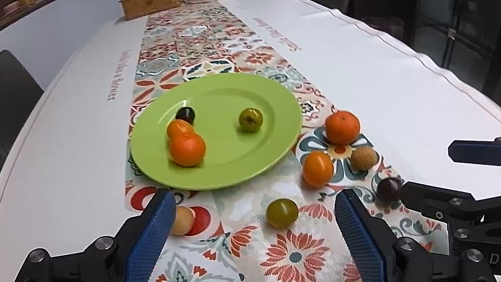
Looking at the image, the green fruit at pixel (x=282, y=211) is positioned relative to the green plate at pixel (x=236, y=156) in this vertical direction: down.
To be in the horizontal centre of the wrist-camera image, the dark fruit at pixel (x=389, y=186) would need to be nudged to the left.
Relative to the dark fruit at pixel (x=389, y=186), the green fruit at pixel (x=282, y=211) is, in the camera's directions, 10.5cm to the left, 1.4cm down and 0.8cm back.
Horizontally in the image, the green plate at pixel (x=236, y=156) is, relative to the dark fruit at pixel (x=389, y=186), to the left.
